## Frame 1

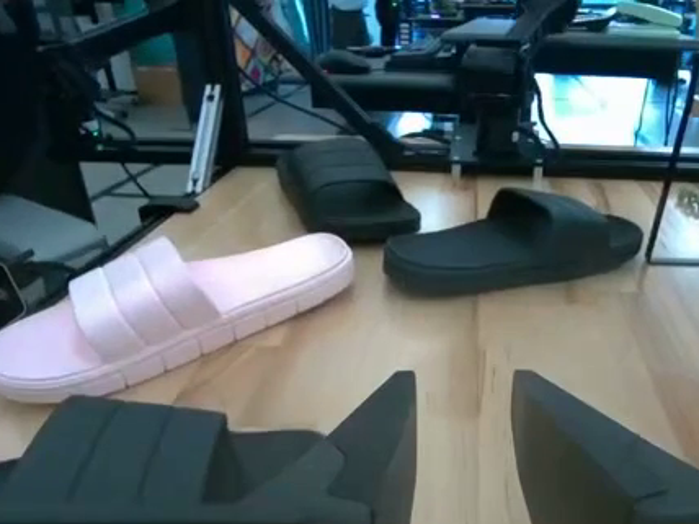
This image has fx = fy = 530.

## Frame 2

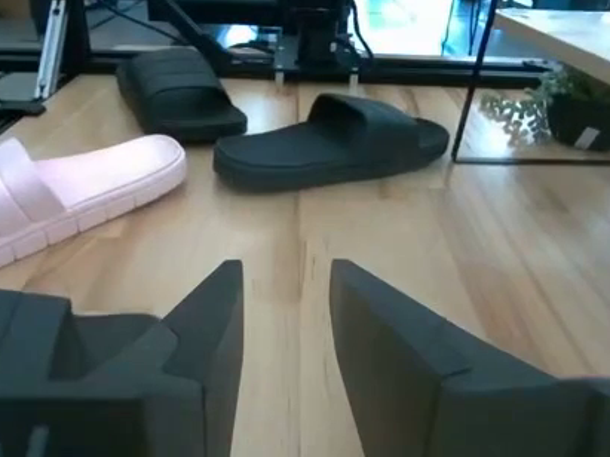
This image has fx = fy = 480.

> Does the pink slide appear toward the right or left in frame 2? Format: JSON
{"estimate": "left"}
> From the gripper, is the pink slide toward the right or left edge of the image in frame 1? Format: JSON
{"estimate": "left"}
